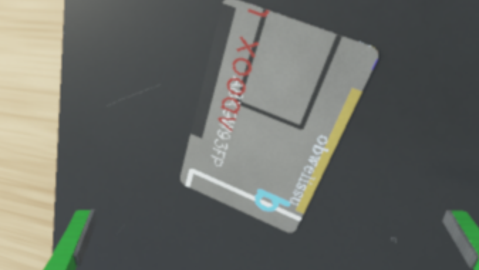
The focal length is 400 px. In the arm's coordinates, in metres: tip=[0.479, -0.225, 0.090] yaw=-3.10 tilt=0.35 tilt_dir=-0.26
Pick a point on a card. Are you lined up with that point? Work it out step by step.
Card: at (272, 111)
Going straight down, the gripper lands at: (300, 132)
Gap right in the picture ≈ -0.011 m
Gap up in the picture ≈ 0.006 m
Picture right, in the arm's axes = (cos(yaw), sin(yaw)) = (cos(-3.10), sin(-3.10)) = (-0.999, -0.042)
Picture up, in the arm's axes = (-sin(yaw), cos(yaw)) = (0.042, -0.999)
Move = gap right · picture right + gap up · picture up = -0.011 · (-0.999, -0.042) + 0.006 · (0.042, -0.999) = (0.011, -0.006) m
Target = tip + move = (0.479, -0.225) + (0.011, -0.006) = (0.490, -0.231) m
Length of the move = √(0.011² + (-0.006)²) = 0.013 m
Lined up (within 0.02 m)? 0.013 < 0.02, so yes
